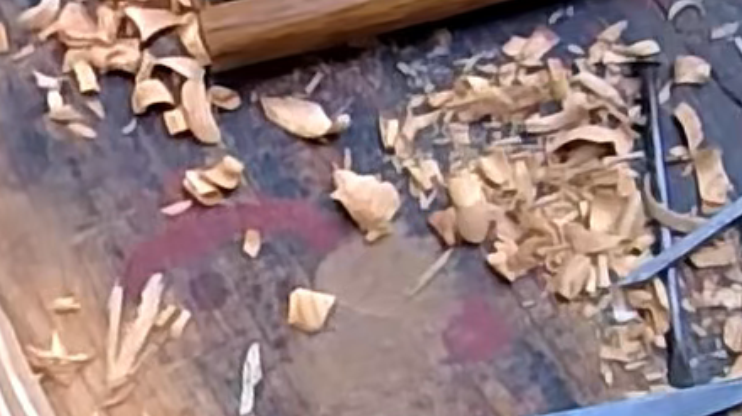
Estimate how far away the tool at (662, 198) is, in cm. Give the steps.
Edges: (649, 63), (681, 386)
Real size across the view ≈ 8.0 cm
Size in pixels = sqrt((681 - 649)^2 + (386 - 63)^2) = 325 px
Focal length ≈ 1090 px
Distance from the camera = focal length * real size / size in pixels = 1090 * 8.0 / 325 = 26.8 cm
